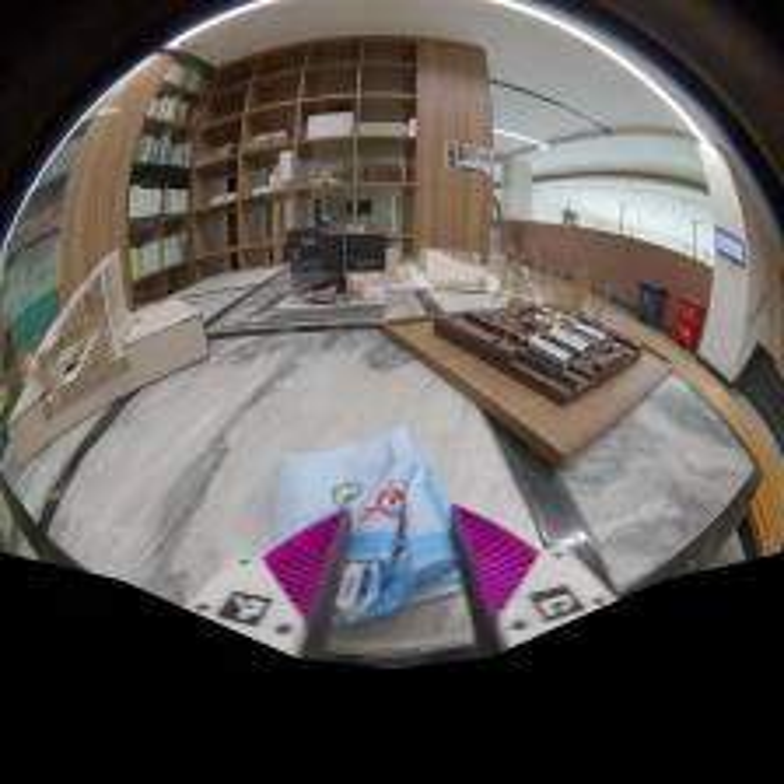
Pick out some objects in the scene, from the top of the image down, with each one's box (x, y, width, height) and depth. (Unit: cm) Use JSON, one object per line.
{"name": "white architectural model", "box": [424, 248, 73, 46], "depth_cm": 110.8}
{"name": "dark brown architectural model", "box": [434, 298, 210, 108], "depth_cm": 40.3}
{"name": "wooden board", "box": [382, 318, 286, 148], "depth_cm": 31.7}

